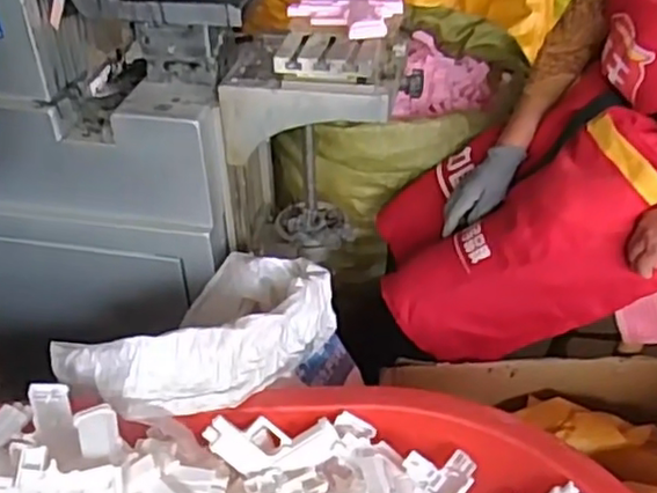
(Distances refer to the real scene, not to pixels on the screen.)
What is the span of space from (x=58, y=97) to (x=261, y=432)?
0.53 m

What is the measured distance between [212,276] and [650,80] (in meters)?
0.62

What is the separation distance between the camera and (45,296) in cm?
118.7

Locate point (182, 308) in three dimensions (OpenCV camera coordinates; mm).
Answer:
(-224, 95, 1114)

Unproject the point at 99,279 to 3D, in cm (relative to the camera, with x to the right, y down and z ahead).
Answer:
(-36.4, 5.2, 115.1)

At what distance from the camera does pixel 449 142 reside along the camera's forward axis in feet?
4.04

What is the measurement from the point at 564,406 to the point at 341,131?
0.56 metres

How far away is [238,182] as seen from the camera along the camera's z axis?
107.6 cm

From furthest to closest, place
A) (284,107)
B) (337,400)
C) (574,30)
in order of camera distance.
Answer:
(574,30) → (284,107) → (337,400)

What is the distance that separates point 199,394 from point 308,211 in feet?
1.36

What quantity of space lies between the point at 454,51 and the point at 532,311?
66.3 cm

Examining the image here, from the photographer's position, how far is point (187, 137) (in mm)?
955

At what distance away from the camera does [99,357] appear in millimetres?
844

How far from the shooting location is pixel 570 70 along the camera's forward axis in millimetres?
1063

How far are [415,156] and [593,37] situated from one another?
1.075ft

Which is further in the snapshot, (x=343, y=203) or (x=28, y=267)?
(x=343, y=203)

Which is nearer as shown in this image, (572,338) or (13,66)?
(13,66)

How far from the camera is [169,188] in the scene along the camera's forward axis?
3.311 ft

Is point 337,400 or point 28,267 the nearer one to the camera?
point 337,400

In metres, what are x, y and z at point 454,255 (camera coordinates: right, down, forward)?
(0.179, 0.013, 1.062)

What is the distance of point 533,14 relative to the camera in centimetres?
213.8

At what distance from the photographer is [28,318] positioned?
121.4 centimetres

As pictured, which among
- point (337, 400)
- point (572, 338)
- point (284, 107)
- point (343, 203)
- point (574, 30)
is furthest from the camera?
point (572, 338)
